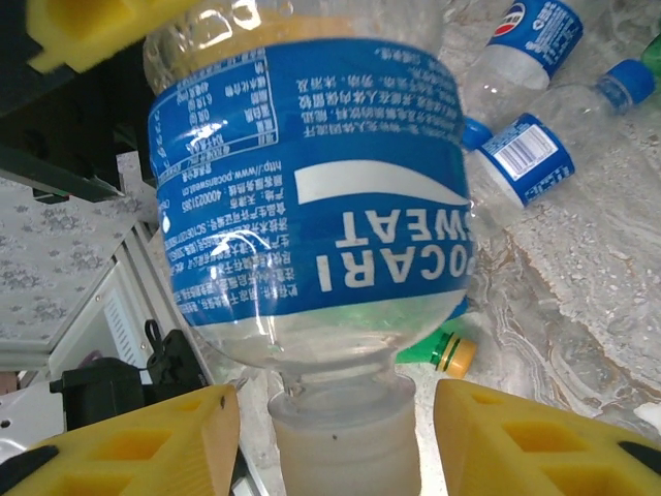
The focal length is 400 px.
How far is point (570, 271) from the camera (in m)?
0.290
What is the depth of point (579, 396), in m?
0.270
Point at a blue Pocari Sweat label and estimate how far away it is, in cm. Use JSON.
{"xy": [308, 164], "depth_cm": 6.7}
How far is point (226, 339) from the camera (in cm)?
7.4
